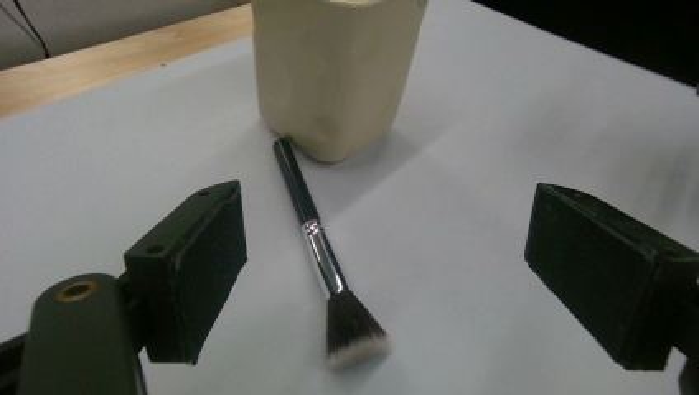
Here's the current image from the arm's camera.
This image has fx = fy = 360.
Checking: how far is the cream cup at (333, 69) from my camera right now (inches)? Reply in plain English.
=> The estimated depth of the cream cup at (333, 69) from the camera is 7.3in.
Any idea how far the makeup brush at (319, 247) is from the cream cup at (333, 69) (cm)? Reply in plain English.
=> Between the makeup brush at (319, 247) and the cream cup at (333, 69), the distance is 9.4cm.
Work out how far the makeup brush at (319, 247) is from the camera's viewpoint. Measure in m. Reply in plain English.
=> The makeup brush at (319, 247) appears at a camera distance of 0.192m.
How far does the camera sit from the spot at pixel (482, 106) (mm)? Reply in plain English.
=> The spot at pixel (482, 106) lies at roughly 316mm from the camera.
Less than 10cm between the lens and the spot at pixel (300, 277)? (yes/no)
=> no
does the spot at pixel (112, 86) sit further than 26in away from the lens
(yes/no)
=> no
